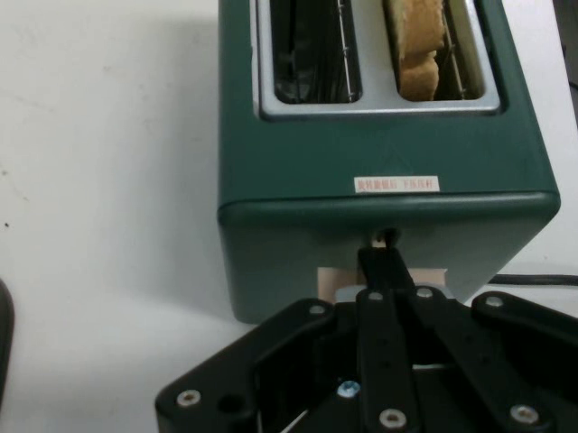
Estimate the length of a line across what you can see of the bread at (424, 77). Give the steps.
Real size ≈ 1.5 cm
Opposite edges: (399, 77), (438, 77)
Apparent size = 438 - 399 = 39 px
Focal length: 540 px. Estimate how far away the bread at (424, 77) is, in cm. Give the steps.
Depth = focal length * real size / apparent size = 540 * 1.5 / 39 = 20.8 cm
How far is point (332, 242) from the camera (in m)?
0.209
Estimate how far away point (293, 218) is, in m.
0.193
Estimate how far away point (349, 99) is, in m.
0.226
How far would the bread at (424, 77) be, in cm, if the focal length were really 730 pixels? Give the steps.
Depth = focal length * real size / apparent size = 730 * 1.5 / 39 = 28.1 cm
